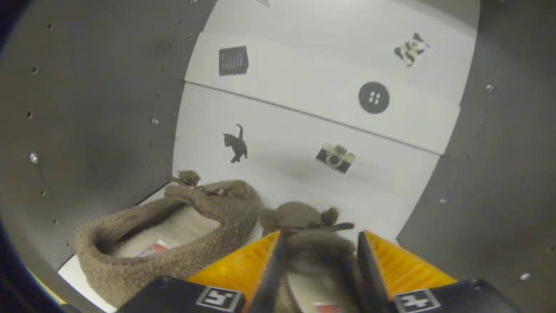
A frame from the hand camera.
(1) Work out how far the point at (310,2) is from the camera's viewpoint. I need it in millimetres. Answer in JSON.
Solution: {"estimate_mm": 210}
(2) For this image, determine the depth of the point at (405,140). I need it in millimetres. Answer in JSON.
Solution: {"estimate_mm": 235}
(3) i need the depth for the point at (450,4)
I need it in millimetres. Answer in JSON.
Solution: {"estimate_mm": 171}
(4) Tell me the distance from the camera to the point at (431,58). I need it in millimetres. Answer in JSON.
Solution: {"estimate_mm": 203}
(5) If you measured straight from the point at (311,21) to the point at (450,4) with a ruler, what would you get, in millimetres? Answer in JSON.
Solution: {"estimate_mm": 202}
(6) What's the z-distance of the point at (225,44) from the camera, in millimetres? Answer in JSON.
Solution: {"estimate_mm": 240}
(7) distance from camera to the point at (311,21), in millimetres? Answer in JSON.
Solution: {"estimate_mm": 217}
